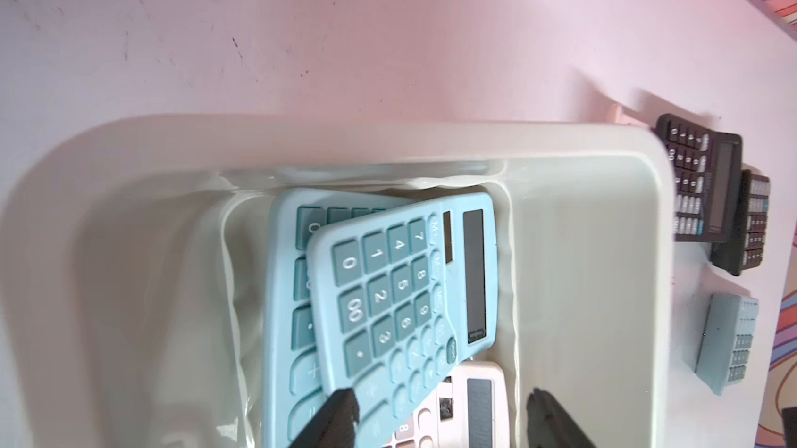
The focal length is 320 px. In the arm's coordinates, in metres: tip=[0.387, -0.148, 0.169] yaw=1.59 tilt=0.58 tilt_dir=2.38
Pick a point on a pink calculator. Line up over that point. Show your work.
Pink calculator: at (474, 441)
Going straight down, the gripper lands at: (377, 321)
Offset right in the picture ≈ 0.087 m
Offset up in the picture ≈ -0.119 m
Picture right, in the arm's axes = (cos(yaw), sin(yaw)) = (cos(1.59), sin(1.59)) = (-0.019, 1.000)
Picture up, in the arm's axes = (-sin(yaw), cos(yaw)) = (-1.000, -0.019)
Move = offset right · picture right + offset up · picture up = 0.087 · (-0.019, 1.000) + (-0.119) · (-1.000, -0.019) = (0.117, 0.089) m
New position = tip + move = (0.387, -0.148) + (0.117, 0.089) = (0.504, -0.059) m
Distance to move = √(0.117² + 0.089²) = 0.147 m
Already lined up (within 0.02 m)? 0.147 ≥ 0.02, so no
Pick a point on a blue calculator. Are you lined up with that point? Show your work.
Blue calculator: at (401, 285)
Going straight down, the gripper lands at: (377, 321)
Offset right in the picture ≈ 0.016 m
Offset up in the picture ≈ 0.015 m
Picture right, in the arm's axes = (cos(yaw), sin(yaw)) = (cos(1.59), sin(1.59)) = (-0.019, 1.000)
Picture up, in the arm's axes = (-sin(yaw), cos(yaw)) = (-1.000, -0.019)
Move = offset right · picture right + offset up · picture up = 0.016 · (-0.019, 1.000) + 0.015 · (-1.000, -0.019) = (-0.015, 0.016) m
New position = tip + move = (0.387, -0.148) + (-0.015, 0.016) = (0.372, -0.132) m
Distance to move = √((-0.015)² + 0.016²) = 0.022 m
Lined up (within 0.02 m)? 0.022 ≥ 0.02, so no
